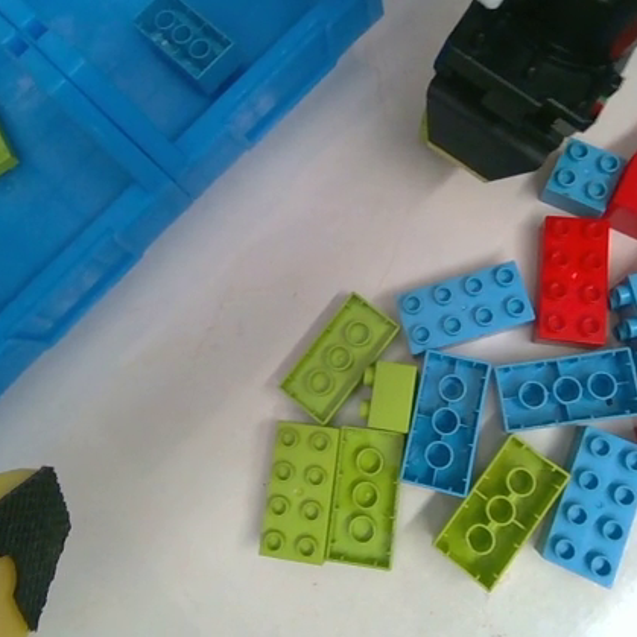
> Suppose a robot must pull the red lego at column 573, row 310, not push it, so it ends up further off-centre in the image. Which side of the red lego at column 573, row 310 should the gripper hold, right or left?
right
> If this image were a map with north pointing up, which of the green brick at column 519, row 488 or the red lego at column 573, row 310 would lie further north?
the red lego
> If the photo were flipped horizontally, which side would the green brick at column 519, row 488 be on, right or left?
left
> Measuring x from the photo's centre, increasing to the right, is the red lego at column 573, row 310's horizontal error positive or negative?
positive
